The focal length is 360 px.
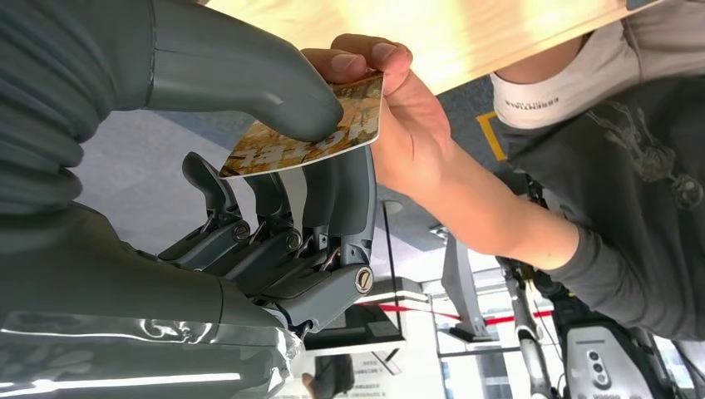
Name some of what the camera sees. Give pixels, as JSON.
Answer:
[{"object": "card", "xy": [360, 118]}]

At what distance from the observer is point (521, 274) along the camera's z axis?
2.163m
